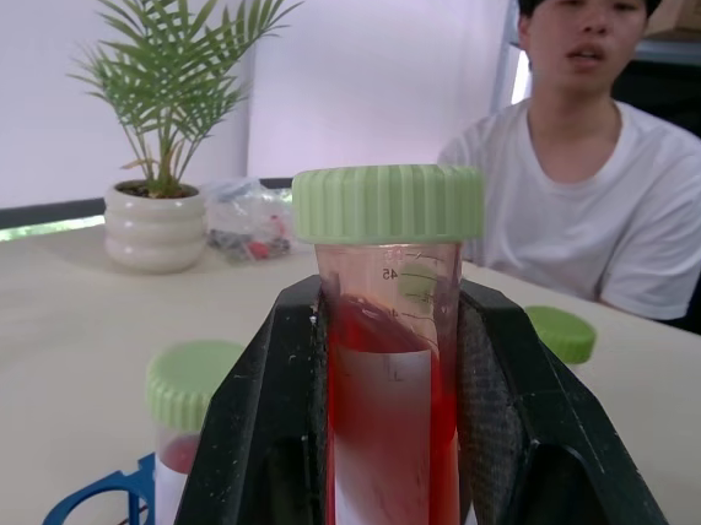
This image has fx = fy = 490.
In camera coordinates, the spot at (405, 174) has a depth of 7.6 cm.
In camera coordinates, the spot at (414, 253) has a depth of 8.0 cm.
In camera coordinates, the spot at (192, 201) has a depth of 48.9 cm.
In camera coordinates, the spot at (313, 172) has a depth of 8.1 cm.
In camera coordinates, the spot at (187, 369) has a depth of 14.7 cm.
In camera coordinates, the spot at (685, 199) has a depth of 70.1 cm.
